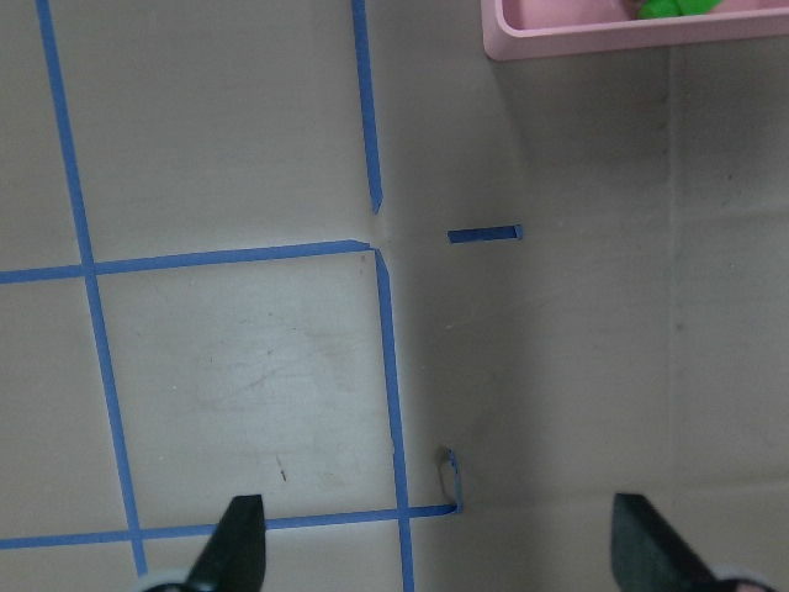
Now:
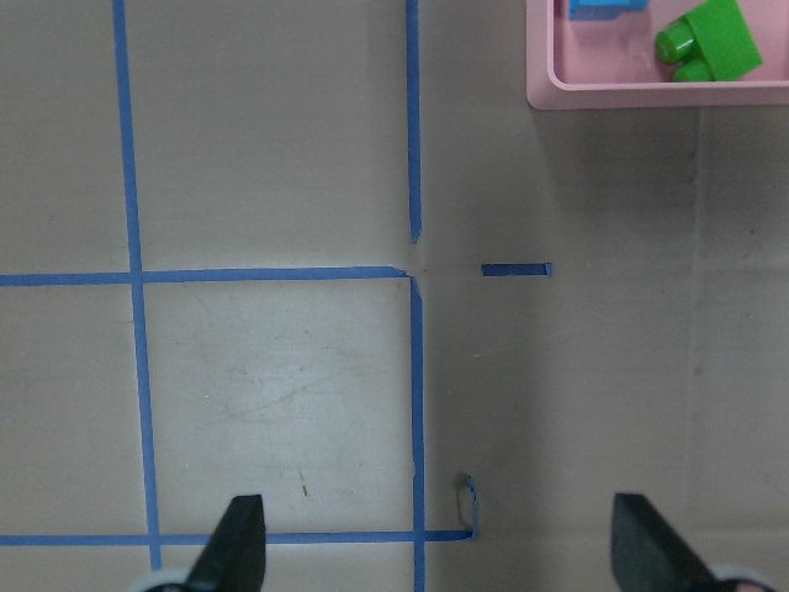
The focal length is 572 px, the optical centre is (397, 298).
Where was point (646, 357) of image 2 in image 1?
[626, 316]
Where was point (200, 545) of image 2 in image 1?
[182, 538]
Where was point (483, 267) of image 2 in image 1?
[450, 233]
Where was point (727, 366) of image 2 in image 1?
[711, 320]
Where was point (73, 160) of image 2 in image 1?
[9, 151]
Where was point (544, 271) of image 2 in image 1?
[514, 234]
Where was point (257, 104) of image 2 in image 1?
[197, 76]
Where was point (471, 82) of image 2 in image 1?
[423, 36]
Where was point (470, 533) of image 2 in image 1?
[454, 507]
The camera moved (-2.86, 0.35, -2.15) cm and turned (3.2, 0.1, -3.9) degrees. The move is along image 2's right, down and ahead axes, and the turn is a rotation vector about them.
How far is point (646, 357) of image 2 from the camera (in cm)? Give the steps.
Match in image 1: (626, 316)
Lens distortion: small
Without the rotation = (626, 316) rotated by (-3.2, -0.1, 3.9) degrees = (623, 364)
Shift in x = 623 − 646 = -23 px
Pixels from centre = 623 − 397 = 226 px
Depth = (focal length × move right − pixels from centre × move ahead) ÷ shift = (572 × (-2.86) − 226 × (-2.15)) ÷ (-23) = (-1635.92 − (-485.9)) ÷ (-23) = -1150.02 ÷ (-23) = 50.0 cm
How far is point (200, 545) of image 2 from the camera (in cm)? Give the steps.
Match in image 1: (182, 538)
Lens distortion: small
Without the rotation = (182, 538) rotated by (-3.2, -0.1, 3.9) degrees = (158, 561)
Shift in x = 158 − 200 = -42 px
Pixels from centre = 158 − 397 = -239 px
Depth = (focal length × move right − pixels from centre × move ahead) ÷ shift = (572 × (-2.86) − (-239) × (-2.15)) ÷ (-42) = (-1635.92 − 513.85) ÷ (-42) = -2149.77 ÷ (-42) = 51.2 cm
